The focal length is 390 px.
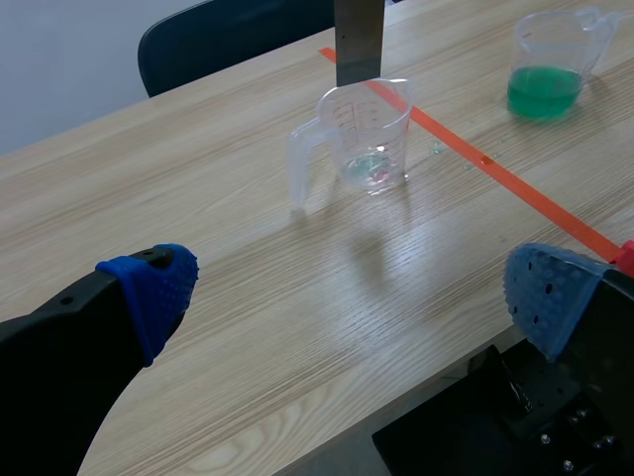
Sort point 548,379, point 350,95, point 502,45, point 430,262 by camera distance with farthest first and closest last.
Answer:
point 502,45
point 548,379
point 350,95
point 430,262

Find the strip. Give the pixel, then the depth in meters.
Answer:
(359, 39), 0.289 meters

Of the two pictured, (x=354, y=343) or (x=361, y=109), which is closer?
(x=354, y=343)

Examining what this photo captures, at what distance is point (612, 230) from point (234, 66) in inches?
23.11

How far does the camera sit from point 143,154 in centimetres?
52.8

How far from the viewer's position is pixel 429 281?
336 millimetres

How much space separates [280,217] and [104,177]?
26.6cm

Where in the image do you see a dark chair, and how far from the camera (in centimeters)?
(228, 35), 67.0 centimeters

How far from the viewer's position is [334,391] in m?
0.289

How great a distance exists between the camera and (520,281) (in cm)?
10.1

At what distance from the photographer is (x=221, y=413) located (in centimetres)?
29.1

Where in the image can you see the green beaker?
[550,59]

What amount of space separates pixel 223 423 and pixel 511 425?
1.162 ft

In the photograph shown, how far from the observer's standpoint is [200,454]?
0.900ft

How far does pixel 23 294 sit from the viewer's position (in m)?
0.396

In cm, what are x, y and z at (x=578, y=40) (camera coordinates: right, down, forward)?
(29.4, -23.5, 44.0)

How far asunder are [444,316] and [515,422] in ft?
0.816

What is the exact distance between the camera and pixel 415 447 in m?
0.464

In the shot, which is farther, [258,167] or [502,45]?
[502,45]

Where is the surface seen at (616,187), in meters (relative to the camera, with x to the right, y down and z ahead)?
(0.284, -0.055, 0.370)

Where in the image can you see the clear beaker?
[366,138]
